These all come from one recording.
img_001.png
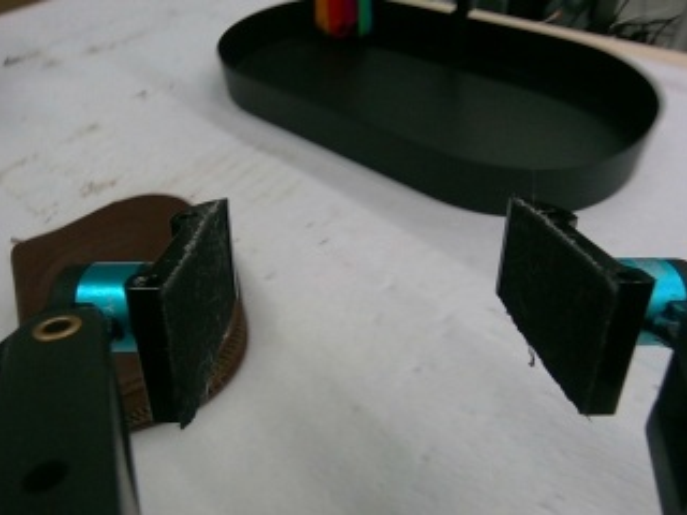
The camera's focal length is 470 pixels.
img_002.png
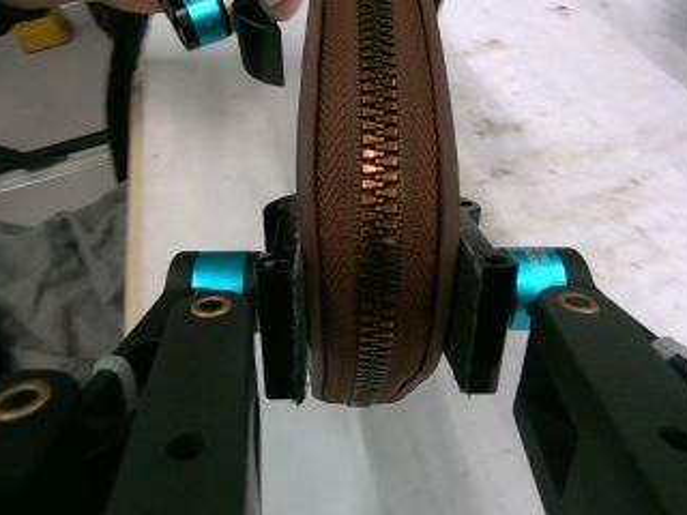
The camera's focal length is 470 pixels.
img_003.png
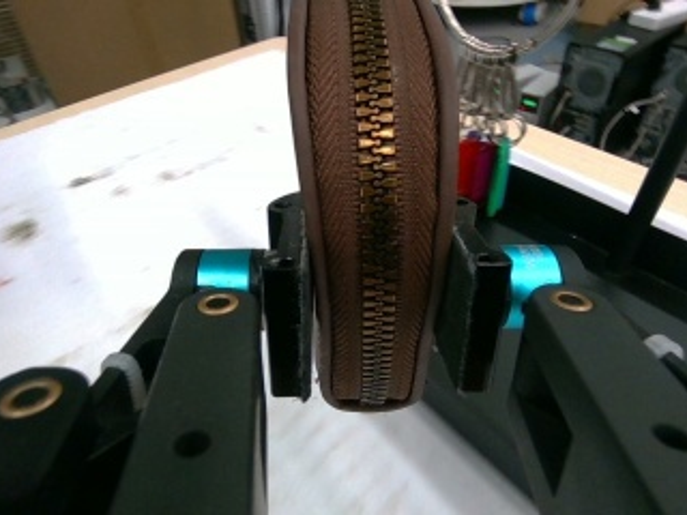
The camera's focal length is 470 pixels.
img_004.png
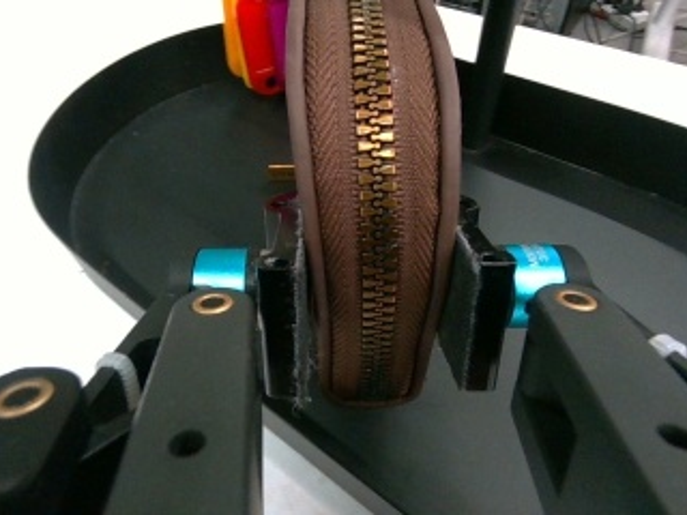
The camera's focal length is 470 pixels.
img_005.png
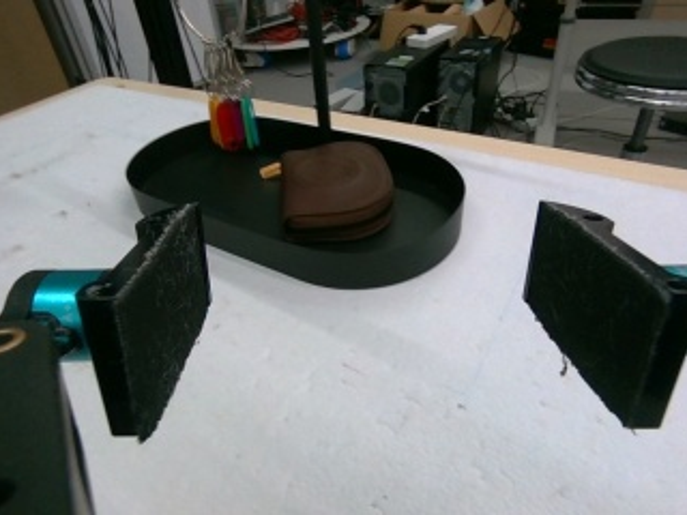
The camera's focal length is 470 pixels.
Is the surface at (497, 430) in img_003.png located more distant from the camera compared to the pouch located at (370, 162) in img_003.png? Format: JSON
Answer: {"answer": true}
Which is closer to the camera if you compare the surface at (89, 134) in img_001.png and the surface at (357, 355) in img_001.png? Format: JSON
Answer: {"answer": "surface at (357, 355) in img_001.png"}
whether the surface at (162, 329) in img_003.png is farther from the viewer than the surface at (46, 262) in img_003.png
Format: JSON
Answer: {"answer": false}
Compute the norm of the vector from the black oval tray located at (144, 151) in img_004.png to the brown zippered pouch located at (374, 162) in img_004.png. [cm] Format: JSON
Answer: {"answer_cm": 16.5}
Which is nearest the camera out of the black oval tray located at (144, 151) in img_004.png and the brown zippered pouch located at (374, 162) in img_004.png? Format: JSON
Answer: {"answer": "brown zippered pouch"}
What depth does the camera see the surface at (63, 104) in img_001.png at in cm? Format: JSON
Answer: {"answer_cm": 35.0}
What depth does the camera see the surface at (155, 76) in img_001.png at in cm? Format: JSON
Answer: {"answer_cm": 37.3}
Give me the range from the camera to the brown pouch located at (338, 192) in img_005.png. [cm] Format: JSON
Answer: {"answer_cm": 33.8}
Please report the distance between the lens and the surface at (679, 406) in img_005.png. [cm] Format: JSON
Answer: {"answer_cm": 22.3}
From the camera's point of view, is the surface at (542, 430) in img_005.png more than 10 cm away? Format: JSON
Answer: {"answer": true}
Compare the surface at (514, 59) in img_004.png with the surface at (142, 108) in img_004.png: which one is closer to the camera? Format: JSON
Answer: {"answer": "surface at (142, 108) in img_004.png"}
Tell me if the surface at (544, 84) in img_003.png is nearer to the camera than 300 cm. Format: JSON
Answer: {"answer": true}
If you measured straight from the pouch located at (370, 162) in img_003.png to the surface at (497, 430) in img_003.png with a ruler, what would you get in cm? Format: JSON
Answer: {"answer_cm": 13.4}
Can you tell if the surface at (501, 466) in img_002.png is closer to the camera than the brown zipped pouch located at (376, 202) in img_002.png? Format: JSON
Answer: {"answer": false}
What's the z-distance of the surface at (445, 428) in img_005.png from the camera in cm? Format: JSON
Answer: {"answer_cm": 22.2}
